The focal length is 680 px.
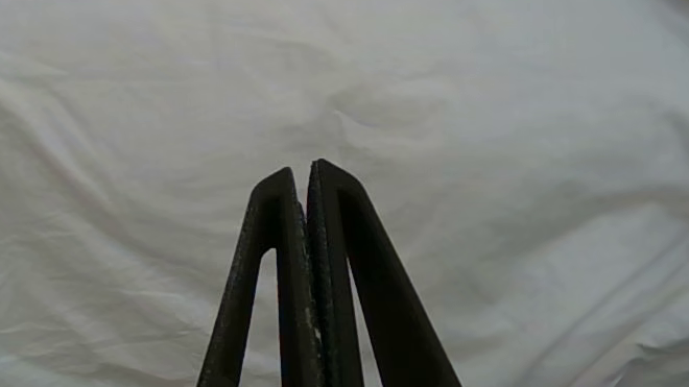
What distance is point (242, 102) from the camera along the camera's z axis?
20.57 inches

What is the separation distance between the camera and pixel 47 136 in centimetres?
51.0

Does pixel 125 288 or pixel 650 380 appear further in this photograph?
pixel 650 380

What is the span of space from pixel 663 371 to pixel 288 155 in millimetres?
381

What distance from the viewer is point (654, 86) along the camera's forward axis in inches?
21.48

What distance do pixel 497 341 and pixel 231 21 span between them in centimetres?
34.2

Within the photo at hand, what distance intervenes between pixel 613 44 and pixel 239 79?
0.282m

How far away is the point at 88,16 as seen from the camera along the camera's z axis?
1.689ft

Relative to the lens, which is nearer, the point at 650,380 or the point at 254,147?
the point at 254,147

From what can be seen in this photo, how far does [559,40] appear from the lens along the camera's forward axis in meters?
0.546

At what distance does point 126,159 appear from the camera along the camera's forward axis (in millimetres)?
519

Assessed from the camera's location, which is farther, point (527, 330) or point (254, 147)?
point (527, 330)

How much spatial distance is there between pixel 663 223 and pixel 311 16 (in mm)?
326

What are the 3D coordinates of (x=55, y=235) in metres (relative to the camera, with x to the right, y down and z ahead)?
(-0.243, 0.035, 0.543)

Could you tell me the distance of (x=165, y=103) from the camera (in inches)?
20.38

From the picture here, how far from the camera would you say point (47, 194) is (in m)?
0.528

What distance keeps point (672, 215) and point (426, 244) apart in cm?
19.8

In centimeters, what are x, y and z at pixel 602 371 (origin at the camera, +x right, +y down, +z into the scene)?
(22.5, 15.8, 63.3)

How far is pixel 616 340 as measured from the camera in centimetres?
62.5

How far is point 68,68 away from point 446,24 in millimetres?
295

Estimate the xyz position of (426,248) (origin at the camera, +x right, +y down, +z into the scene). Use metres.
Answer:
(0.062, 0.044, 0.554)
